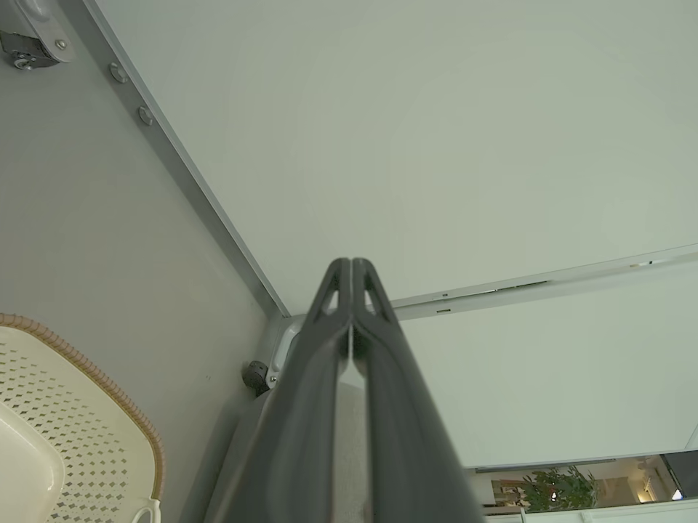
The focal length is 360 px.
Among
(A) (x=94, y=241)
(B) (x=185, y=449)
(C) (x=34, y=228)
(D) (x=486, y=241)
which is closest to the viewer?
(C) (x=34, y=228)

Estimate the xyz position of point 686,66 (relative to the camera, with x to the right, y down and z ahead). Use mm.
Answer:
(509, -294, 514)

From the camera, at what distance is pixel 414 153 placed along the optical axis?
25.16 inches

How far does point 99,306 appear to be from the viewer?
1.669ft

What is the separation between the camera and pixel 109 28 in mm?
533

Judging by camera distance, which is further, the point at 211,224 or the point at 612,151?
the point at 211,224

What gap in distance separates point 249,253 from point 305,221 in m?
0.165

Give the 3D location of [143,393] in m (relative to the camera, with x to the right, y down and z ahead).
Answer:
(-0.319, 0.206, 0.548)

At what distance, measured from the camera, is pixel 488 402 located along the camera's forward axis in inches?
43.58

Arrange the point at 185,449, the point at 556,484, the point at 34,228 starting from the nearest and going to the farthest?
the point at 34,228, the point at 185,449, the point at 556,484

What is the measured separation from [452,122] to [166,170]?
1.831ft

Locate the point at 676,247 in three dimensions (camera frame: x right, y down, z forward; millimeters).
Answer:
(665, -29, 717)

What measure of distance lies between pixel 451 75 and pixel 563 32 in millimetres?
164

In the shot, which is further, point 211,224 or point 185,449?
point 211,224

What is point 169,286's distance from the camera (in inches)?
25.55

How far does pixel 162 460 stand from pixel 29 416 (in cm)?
14.6

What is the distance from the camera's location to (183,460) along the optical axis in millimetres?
595

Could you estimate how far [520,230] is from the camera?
28.67 inches

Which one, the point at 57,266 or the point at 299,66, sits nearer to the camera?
the point at 57,266

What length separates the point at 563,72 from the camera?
53.9 centimetres

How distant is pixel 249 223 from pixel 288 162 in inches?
6.80

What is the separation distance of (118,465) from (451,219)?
65.2 centimetres

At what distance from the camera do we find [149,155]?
66.9cm
